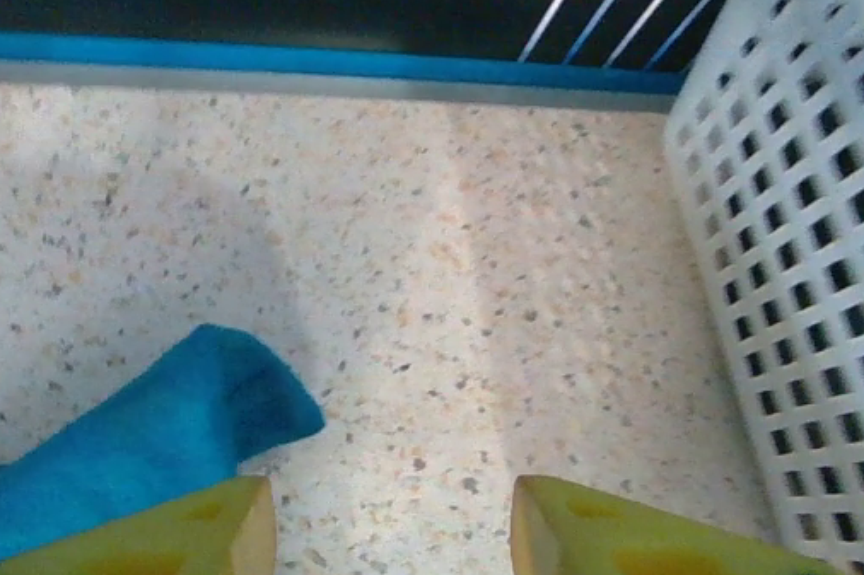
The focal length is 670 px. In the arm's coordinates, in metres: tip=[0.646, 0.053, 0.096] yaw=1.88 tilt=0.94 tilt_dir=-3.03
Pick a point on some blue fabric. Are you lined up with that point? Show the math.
Blue fabric: at (219, 401)
Where the gripper would land if lowered vertically: (309, 542)
Error right in the picture ≈ -0.023 m
Error up in the picture ≈ 0.028 m
Picture right, in the arm's axes = (cos(yaw), sin(yaw)) = (cos(1.88), sin(1.88)) = (-0.304, 0.953)
Picture up, in the arm's axes = (-sin(yaw), cos(yaw)) = (-0.953, -0.304)
Move = error right × picture right + error up × picture up = -0.023 × (-0.304, 0.953) + 0.028 × (-0.953, -0.304) = (-0.020, -0.030) m
New position = tip + move = (0.646, 0.053) + (-0.020, -0.030) = (0.626, 0.023) m
Distance to move = √((-0.020)² + (-0.030)²) = 0.036 m
Lined up (within 0.02 m)? 0.036 ≥ 0.02, so no
